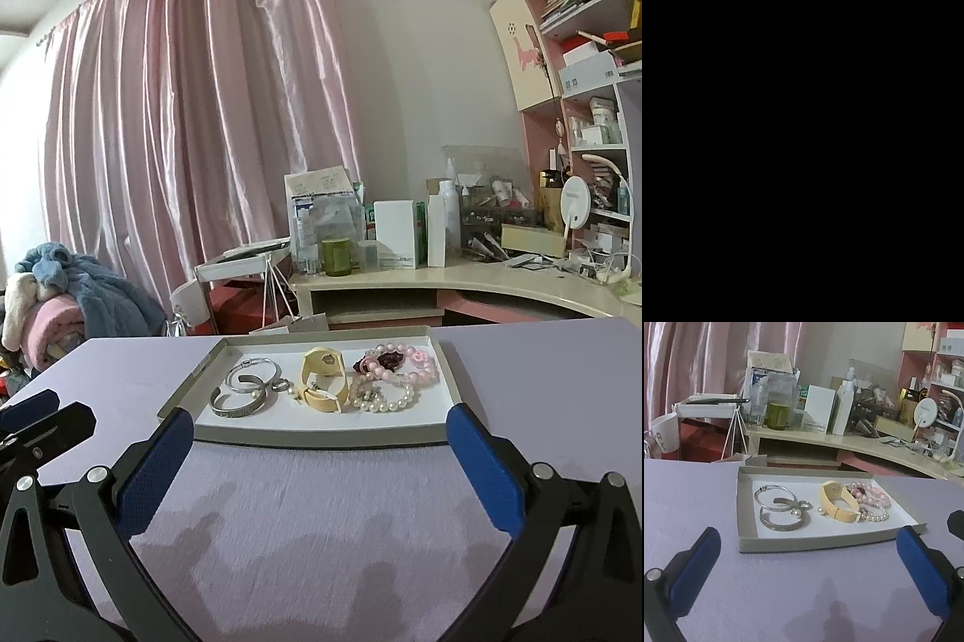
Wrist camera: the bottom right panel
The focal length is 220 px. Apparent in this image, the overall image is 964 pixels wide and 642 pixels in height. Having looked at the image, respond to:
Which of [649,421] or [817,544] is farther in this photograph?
[649,421]

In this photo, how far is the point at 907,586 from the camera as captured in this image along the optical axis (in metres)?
0.222

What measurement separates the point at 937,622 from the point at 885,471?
678mm

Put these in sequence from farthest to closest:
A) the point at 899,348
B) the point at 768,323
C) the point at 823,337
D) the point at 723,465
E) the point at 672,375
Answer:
the point at 899,348 → the point at 823,337 → the point at 768,323 → the point at 672,375 → the point at 723,465

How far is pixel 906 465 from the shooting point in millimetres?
761

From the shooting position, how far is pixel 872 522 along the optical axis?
0.340 meters

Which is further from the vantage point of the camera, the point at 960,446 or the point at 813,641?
the point at 960,446

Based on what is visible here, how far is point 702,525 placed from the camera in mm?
263

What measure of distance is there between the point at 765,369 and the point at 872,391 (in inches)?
24.53

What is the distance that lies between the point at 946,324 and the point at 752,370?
3.699ft

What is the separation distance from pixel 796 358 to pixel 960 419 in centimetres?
85.5

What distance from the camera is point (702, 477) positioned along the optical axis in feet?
1.216

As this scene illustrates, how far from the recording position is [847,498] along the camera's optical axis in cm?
36.4

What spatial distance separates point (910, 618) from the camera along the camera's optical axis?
17.9cm

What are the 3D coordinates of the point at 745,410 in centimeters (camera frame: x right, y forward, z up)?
(-22.5, 76.1, 26.7)

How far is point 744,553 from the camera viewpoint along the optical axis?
9.36 inches

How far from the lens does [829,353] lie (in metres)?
1.007

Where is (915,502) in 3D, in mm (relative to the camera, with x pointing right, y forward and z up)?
(248, 432, -49)

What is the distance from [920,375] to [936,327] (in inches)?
15.99

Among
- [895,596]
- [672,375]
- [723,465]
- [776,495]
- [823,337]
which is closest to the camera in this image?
[895,596]

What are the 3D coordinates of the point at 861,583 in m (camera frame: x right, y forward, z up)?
(0.067, 0.225, -0.119)

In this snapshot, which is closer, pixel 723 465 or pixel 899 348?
pixel 723 465

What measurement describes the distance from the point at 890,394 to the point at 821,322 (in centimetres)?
59.0
